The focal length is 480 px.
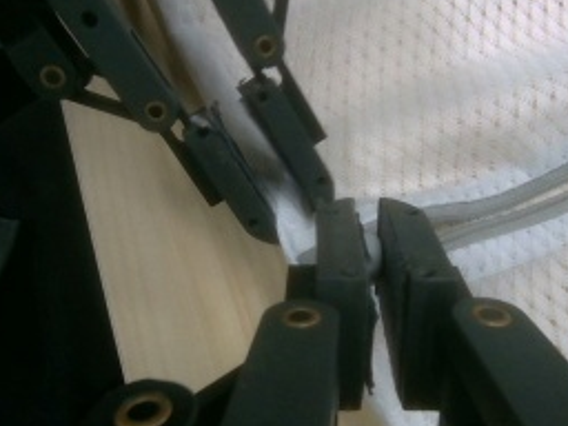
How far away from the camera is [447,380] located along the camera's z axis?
7.0 cm

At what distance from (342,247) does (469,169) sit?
81mm

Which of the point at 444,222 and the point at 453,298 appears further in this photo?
the point at 444,222

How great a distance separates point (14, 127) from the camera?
0.201m

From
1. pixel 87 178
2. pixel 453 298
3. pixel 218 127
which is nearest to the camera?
pixel 453 298

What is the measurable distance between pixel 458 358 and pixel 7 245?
0.178m

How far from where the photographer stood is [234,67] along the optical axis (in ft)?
0.537

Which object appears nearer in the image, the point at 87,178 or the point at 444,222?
the point at 444,222

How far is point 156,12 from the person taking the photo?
17.8 cm

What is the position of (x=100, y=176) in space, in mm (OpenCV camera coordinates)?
(-60, -12, 164)

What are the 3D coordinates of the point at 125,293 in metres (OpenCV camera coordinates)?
(-0.048, 0.025, 0.151)

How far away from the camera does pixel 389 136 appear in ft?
0.505

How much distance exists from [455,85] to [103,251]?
0.427ft

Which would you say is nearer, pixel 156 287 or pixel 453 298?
pixel 453 298

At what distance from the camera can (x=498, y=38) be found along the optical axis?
17.3 centimetres

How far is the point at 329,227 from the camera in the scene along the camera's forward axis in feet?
0.299

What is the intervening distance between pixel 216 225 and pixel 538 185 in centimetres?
10.0

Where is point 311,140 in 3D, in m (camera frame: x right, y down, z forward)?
(0.007, -0.019, 0.125)

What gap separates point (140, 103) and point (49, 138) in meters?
0.101

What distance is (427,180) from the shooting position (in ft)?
0.479

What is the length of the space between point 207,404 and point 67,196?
155 millimetres

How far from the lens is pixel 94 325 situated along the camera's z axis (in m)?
0.185

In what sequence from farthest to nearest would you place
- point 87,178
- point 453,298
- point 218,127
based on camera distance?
point 87,178
point 218,127
point 453,298
